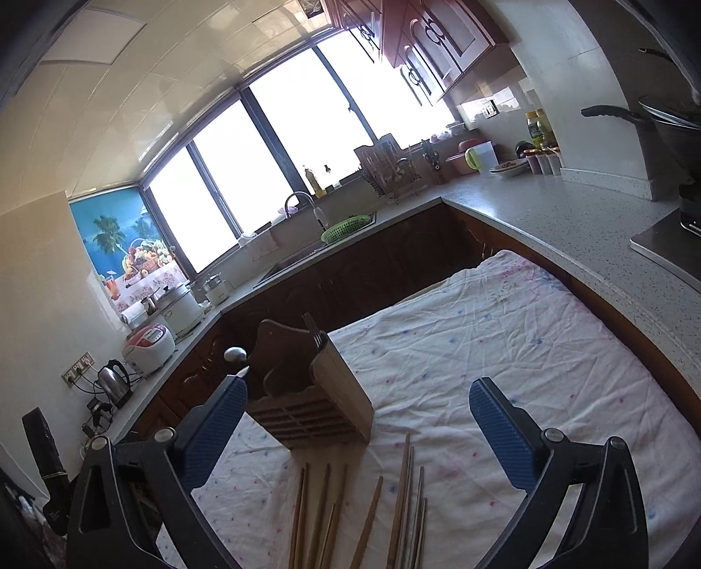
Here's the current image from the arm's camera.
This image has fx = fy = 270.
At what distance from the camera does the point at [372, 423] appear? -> 34.4 centimetres
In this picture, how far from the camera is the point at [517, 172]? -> 85.0 centimetres
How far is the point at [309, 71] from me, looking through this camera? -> 146.0 centimetres
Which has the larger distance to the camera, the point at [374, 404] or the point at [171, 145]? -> the point at [171, 145]
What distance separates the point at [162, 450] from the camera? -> 5.2 centimetres
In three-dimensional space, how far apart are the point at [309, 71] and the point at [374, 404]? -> 220.0 centimetres
